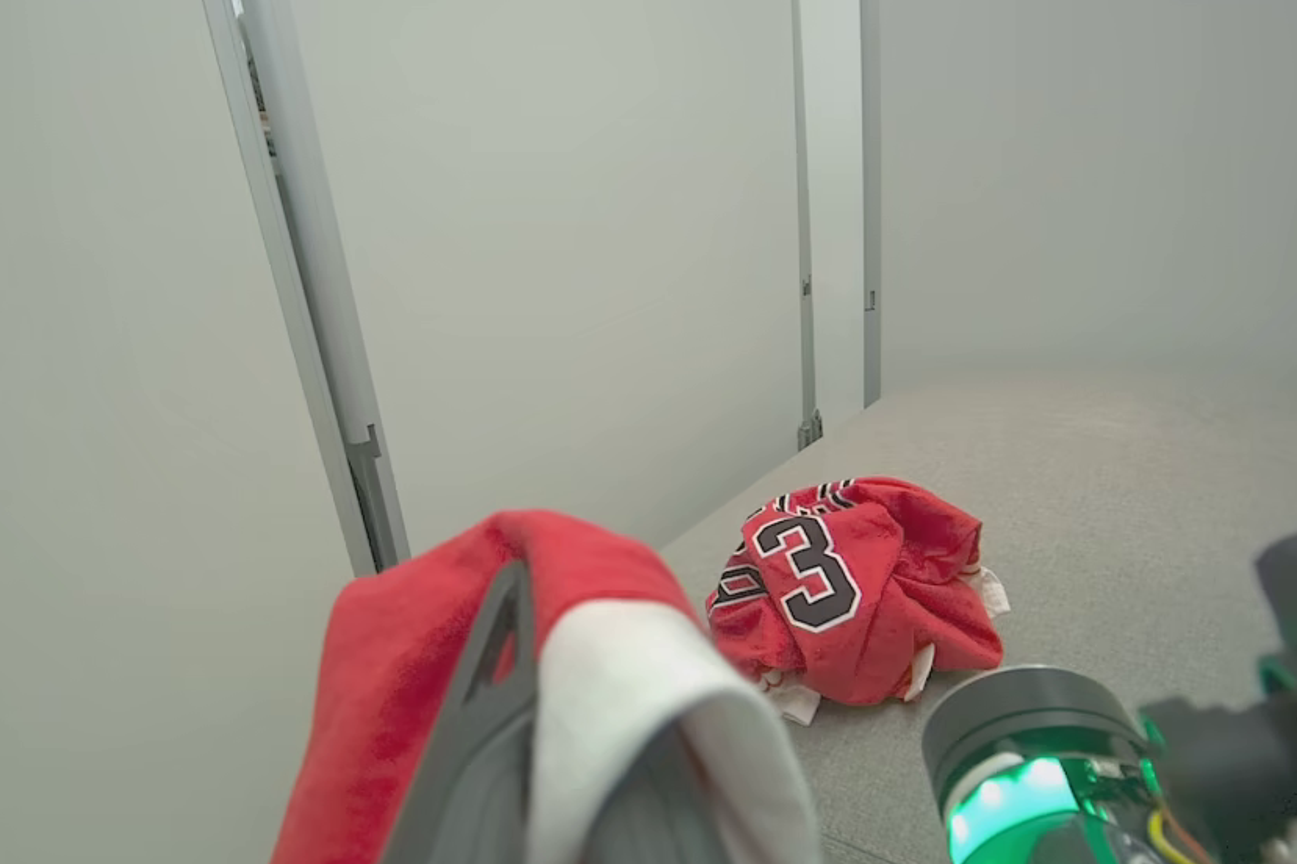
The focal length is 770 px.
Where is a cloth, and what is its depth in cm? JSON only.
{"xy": [853, 604], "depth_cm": 42.8}
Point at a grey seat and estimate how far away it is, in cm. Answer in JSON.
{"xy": [1130, 479], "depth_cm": 69.2}
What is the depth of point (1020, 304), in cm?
124.2
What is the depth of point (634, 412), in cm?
111.3
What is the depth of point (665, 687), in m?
0.069
